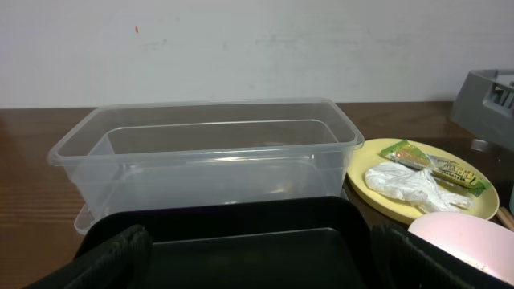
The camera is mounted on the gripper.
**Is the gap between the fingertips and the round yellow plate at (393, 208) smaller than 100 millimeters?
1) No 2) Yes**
1

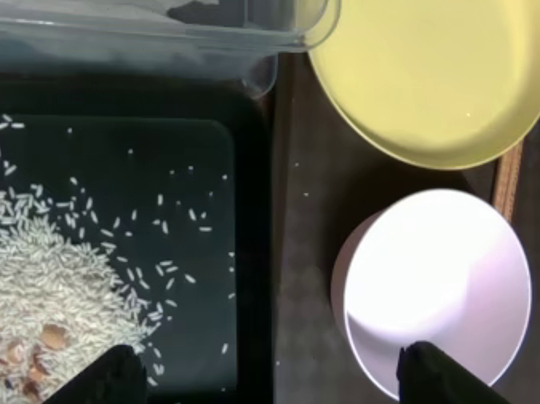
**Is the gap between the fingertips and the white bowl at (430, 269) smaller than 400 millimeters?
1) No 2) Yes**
2

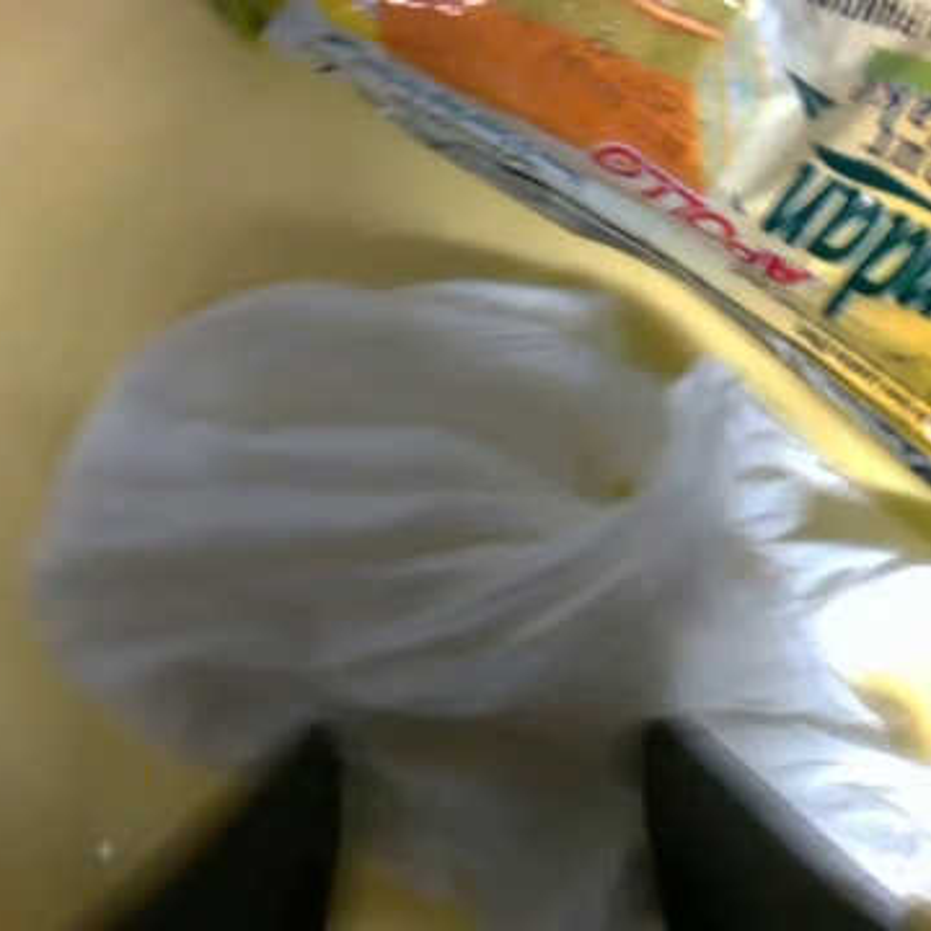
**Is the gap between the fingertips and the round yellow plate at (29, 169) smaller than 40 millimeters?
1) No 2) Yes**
1

